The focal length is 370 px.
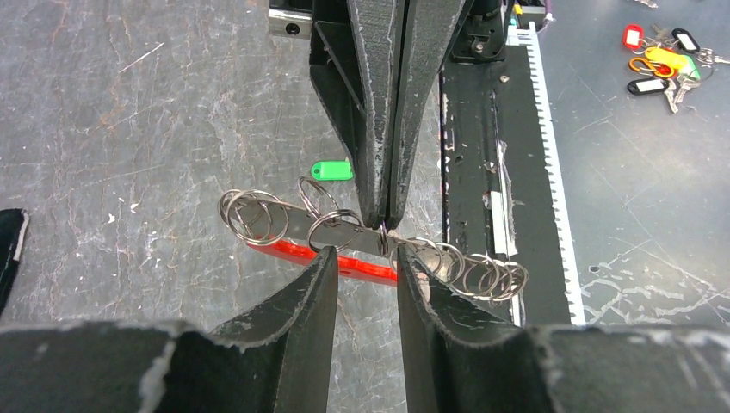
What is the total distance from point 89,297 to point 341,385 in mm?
259

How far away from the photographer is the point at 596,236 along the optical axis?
1.243 feet

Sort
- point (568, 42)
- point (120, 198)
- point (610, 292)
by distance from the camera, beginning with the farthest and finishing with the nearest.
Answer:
point (568, 42) → point (120, 198) → point (610, 292)

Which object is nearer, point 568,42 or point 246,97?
point 246,97

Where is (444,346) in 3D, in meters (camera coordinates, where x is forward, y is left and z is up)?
(0.058, -0.012, -0.022)

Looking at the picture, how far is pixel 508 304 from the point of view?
1.158ft

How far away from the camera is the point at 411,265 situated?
0.394ft

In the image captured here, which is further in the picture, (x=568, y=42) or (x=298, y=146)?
(x=568, y=42)

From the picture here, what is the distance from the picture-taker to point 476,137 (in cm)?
43.1

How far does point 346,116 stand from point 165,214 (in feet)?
1.062

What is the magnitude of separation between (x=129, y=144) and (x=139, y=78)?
0.328ft

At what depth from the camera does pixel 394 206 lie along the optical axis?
0.412 feet

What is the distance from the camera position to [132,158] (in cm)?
42.2

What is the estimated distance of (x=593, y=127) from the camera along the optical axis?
0.435m

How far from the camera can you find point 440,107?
0.453m

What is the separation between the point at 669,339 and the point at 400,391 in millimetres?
327

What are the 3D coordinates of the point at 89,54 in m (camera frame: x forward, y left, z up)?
(0.488, 0.373, 0.203)
